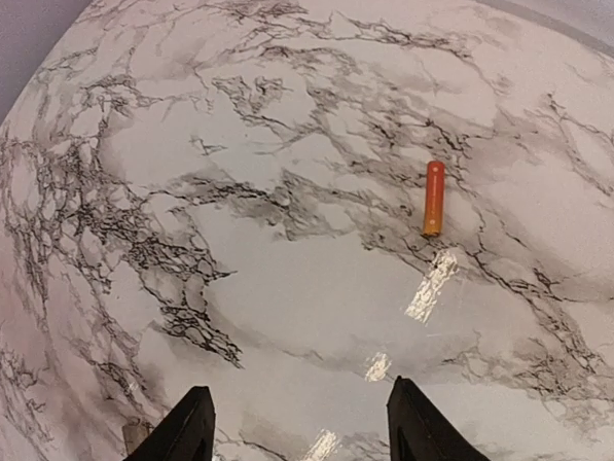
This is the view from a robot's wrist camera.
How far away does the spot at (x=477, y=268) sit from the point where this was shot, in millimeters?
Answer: It's about 176 millimetres away.
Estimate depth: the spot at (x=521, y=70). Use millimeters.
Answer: Its depth is about 200 millimetres.
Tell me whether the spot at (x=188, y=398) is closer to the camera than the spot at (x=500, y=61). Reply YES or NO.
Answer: YES
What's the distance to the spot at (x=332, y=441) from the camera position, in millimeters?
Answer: That's 170 millimetres.
